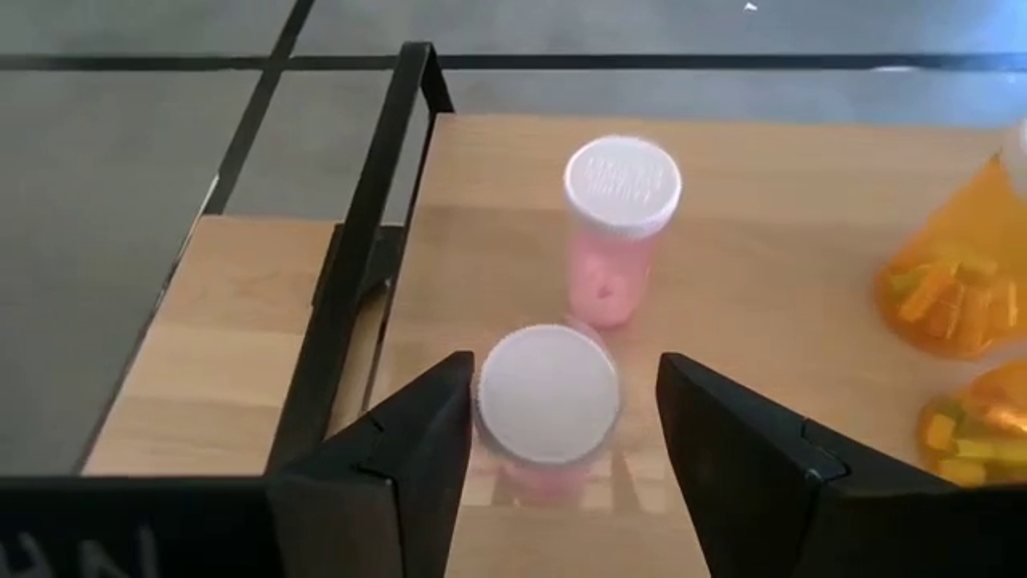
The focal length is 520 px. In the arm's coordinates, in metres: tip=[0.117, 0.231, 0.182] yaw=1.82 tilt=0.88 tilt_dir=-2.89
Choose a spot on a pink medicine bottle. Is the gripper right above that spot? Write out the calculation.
Pink medicine bottle: at (621, 177)
Where the gripper would land: (566, 383)
Gap right in the image ≈ 0.015 m
Gap up in the image ≈ 0.046 m
Image right, in the arm's axes = (cos(yaw), sin(yaw)) = (cos(1.82), sin(1.82)) = (-0.247, 0.969)
Image up, in the arm's axes = (-sin(yaw), cos(yaw)) = (-0.969, -0.247)
Move = gap right · image right + gap up · image up = 0.015 · (-0.247, 0.969) + 0.046 · (-0.969, -0.247) = (-0.048, 0.003) m
New position = tip + move = (0.117, 0.231) + (-0.048, 0.003) = (0.069, 0.234) m
Distance to move = √((-0.048)² + 0.003²) = 0.048 m
Lined up (within 0.02 m)? 0.048 ≥ 0.02, so no
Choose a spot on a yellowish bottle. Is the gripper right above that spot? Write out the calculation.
Yellowish bottle: at (950, 283)
Where the gripper would land: (566, 383)
Gap right in the image ≈ 0.115 m
Gap up in the image ≈ 0.038 m
Image right, in the arm's axes = (cos(yaw), sin(yaw)) = (cos(1.82), sin(1.82)) = (-0.247, 0.969)
Image up, in the arm's axes = (-sin(yaw), cos(yaw)) = (-0.969, -0.247)
Move = gap right · image right + gap up · image up = 0.115 · (-0.247, 0.969) + 0.038 · (-0.969, -0.247) = (-0.065, 0.102) m
New position = tip + move = (0.117, 0.231) + (-0.065, 0.102) = (0.052, 0.333) m
Distance to move = √((-0.065)² + 0.102²) = 0.121 m
Lined up (within 0.02 m)? 0.121 ≥ 0.02, so no
